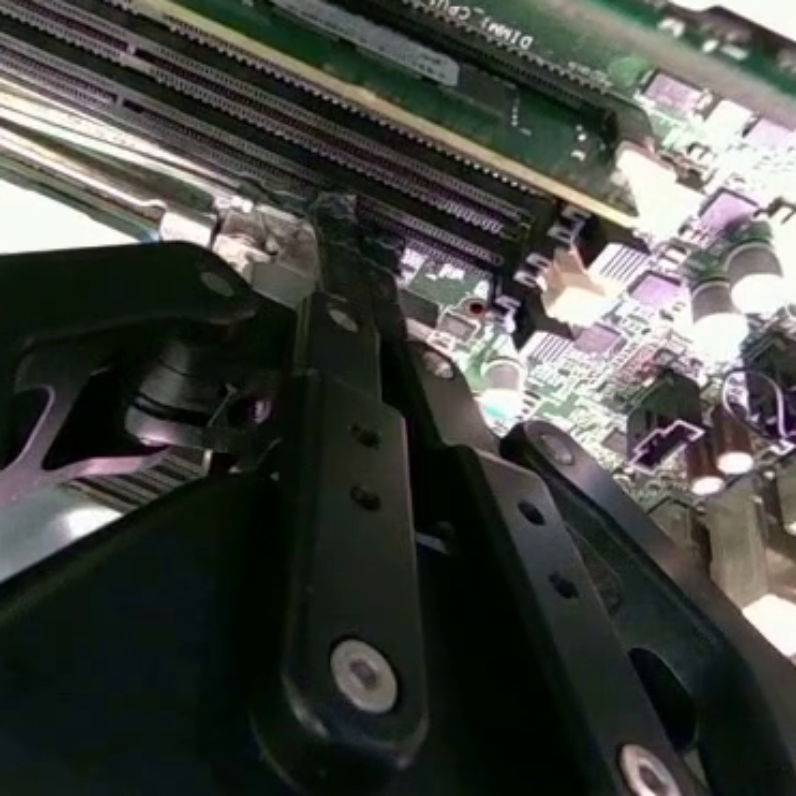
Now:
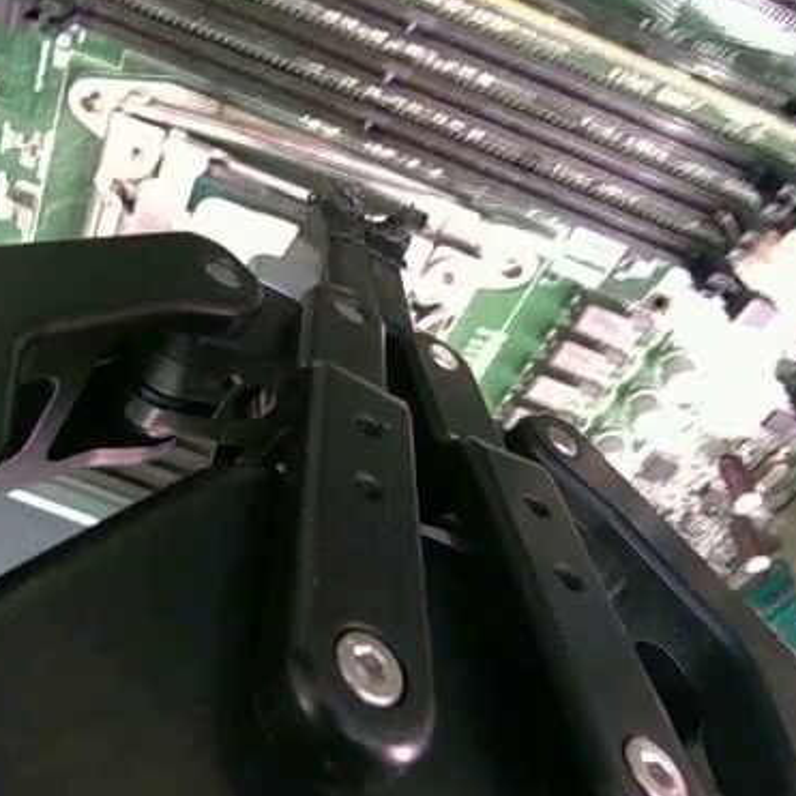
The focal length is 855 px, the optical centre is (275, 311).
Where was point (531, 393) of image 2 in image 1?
hidden
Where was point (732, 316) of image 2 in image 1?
[521, 341]
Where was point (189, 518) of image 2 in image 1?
on the gripper
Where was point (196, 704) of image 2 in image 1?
on the gripper
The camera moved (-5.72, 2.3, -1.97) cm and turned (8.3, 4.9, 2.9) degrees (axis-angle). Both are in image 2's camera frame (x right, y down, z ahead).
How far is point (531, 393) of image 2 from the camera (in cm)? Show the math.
In image 1: hidden, so can't triangulate
Depth by eye ≈ 19.0 cm
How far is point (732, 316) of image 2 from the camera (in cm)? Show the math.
In image 1: (521, 341)
Lens distortion: small
Corrected for the turn = (521, 341) rotated by (-8.3, -4.9, -2.9) degrees = (451, 454)
Shift in x = 451 − 732 = -281 px
Pixels from centre = 451 − 275 = 176 px
Depth = (focal length × move right − pixels from centre × move ahead) ÷ shift = (855 × (-5.72) − 176 × (-1.97)) ÷ (-281) = (-4890.6 − (-346.72)) ÷ (-281) = -4543.88 ÷ (-281) = 16.2 cm
